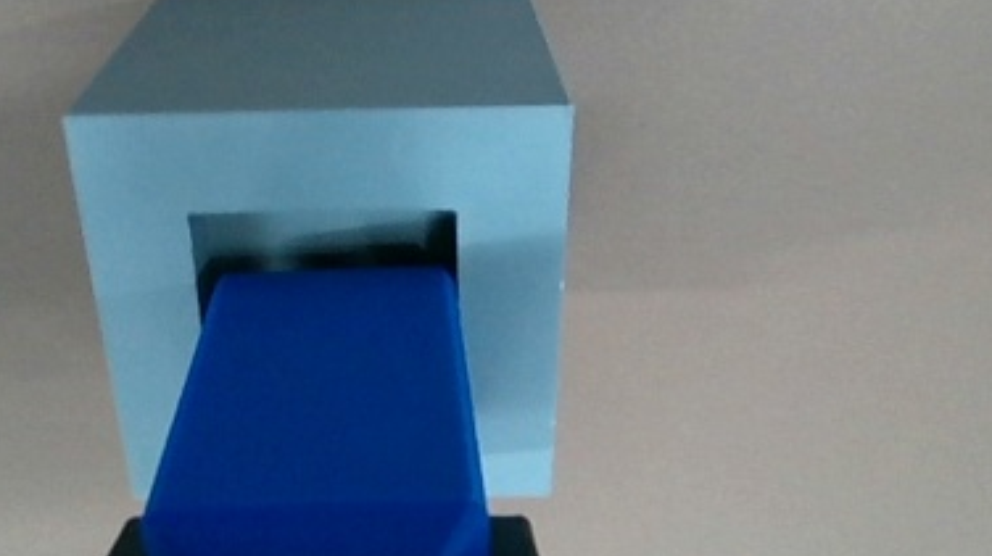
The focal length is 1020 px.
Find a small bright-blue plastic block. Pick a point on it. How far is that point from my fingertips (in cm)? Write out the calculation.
Where the fingertips would meet: pixel (335, 540), depth ≈ 15.5 cm
Small bright-blue plastic block: pixel (315, 525), depth ≈ 13.0 cm
Ahead = object depth − fingertip depth = 13.0 − 15.5 = -2.5 cm
Right of the fingertips ≈ -0.1 cm
Down from the fingertips ≈ -1.0 cm
Straight-line distance = √(ahead² + right² + down²) = √((-2.5)² + (-0.1)² + (-1.0)²) = 2.7 cm
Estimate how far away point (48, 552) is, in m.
0.331
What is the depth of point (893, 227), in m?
0.273
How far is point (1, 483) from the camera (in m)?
0.318
